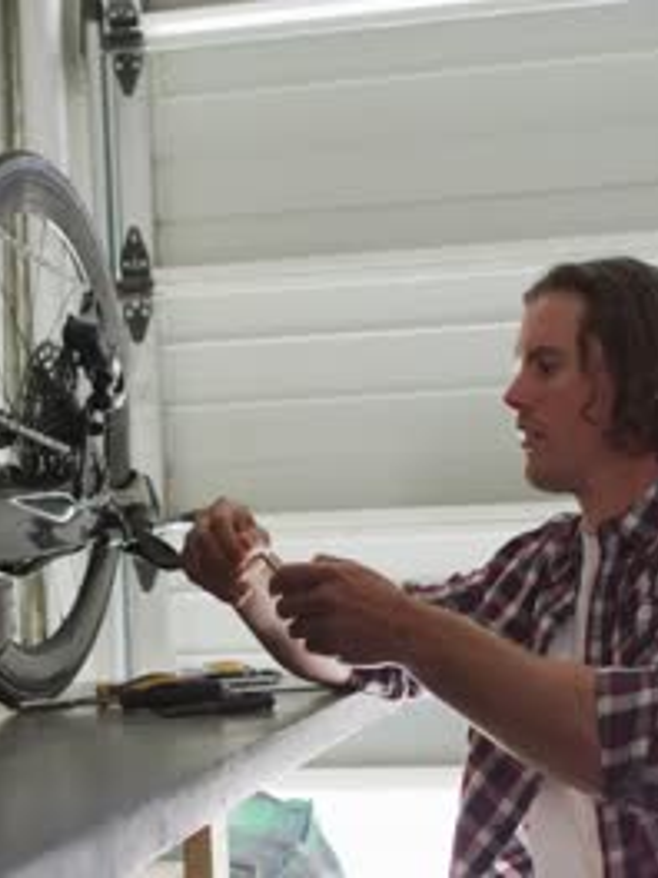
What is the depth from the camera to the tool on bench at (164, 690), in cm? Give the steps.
Edges: (14, 707), (275, 697)
Physical size parallel to the image plane ≈ 25.9 cm
Size in pixels = sqrt((275 - 14)^2 + (707 - 697)^2) = 261 px
Focal length ≈ 1590 px
Distance = focal length * physical size / size in pixels = 1590 * 25.9 / 261 = 157.8 cm
